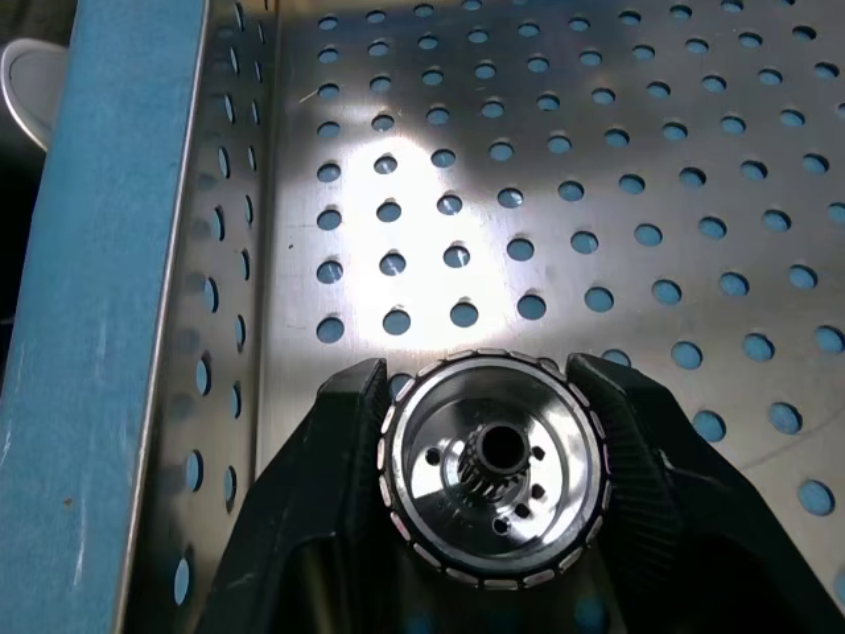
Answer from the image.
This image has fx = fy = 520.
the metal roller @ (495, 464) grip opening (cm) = 3.4
